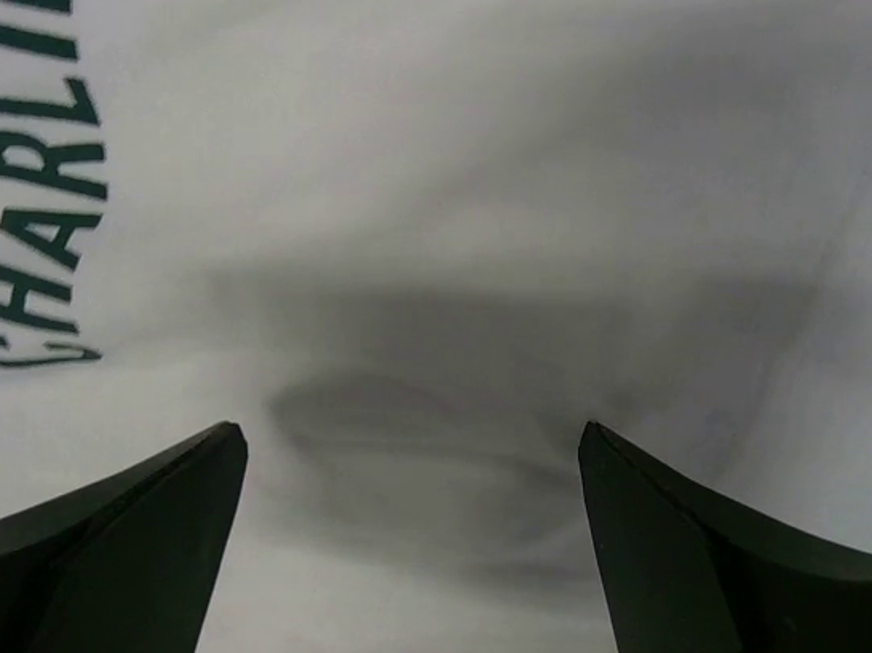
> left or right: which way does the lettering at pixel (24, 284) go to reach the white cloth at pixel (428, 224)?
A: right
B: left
A: right
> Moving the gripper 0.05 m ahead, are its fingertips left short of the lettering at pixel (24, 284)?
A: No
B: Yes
A: No
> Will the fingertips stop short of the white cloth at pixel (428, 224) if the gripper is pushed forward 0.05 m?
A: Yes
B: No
B: No
